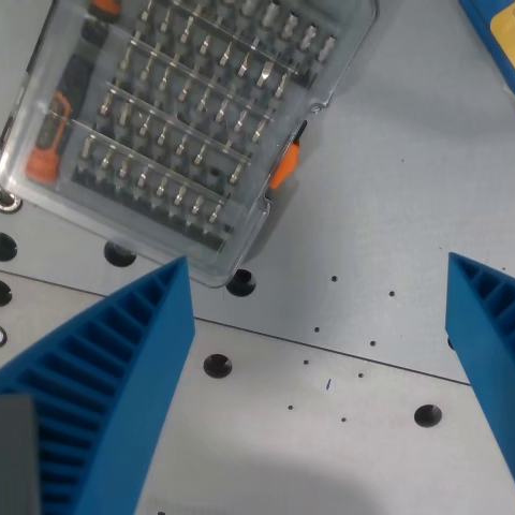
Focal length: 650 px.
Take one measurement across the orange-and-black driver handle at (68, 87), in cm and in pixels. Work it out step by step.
Real span ≈ 1.3 cm
Edges: (58, 83), (85, 93)
Span in the image = √((85 - 58)² + (93 - 83)²) = 29 px
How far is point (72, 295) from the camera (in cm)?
38.3
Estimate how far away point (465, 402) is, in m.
0.418
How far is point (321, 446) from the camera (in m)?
0.433
